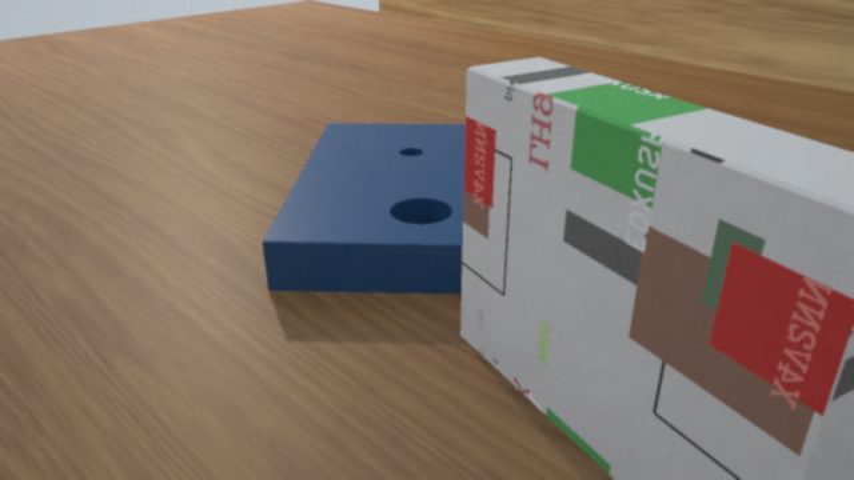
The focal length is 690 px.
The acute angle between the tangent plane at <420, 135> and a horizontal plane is 0 degrees.
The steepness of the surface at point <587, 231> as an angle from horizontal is 90 degrees.
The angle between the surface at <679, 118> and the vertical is 90 degrees.
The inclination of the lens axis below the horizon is 27 degrees.
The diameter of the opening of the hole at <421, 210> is 25mm.
